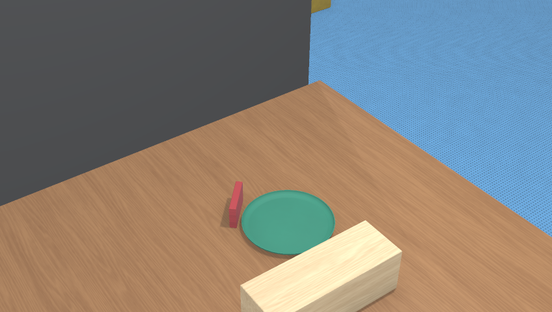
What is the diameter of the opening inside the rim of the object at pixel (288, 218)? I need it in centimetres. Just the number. 14.3
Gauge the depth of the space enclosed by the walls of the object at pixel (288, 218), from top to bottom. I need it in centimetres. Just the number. 0.8
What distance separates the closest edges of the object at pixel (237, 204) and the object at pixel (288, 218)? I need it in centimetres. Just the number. 0.6
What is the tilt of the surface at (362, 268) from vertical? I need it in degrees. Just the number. 89
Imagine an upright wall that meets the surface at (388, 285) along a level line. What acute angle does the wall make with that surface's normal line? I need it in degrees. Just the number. 90
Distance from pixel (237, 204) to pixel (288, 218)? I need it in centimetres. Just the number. 8.5
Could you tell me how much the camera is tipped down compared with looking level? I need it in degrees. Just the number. 38
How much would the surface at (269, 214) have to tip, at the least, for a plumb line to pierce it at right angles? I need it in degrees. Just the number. 0
